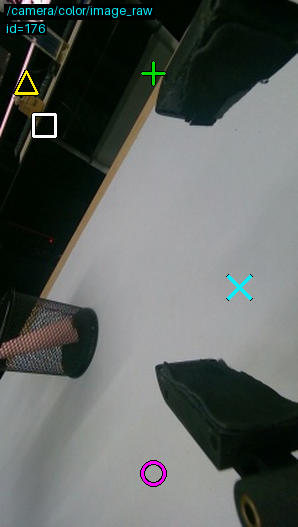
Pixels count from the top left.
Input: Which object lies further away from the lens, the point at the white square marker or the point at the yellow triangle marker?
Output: point at the yellow triangle marker
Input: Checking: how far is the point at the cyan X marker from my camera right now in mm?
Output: 177
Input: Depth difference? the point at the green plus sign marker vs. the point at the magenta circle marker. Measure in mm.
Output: 1355
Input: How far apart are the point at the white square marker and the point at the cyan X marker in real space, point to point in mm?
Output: 1080
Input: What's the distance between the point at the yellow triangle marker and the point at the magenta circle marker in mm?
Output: 1662
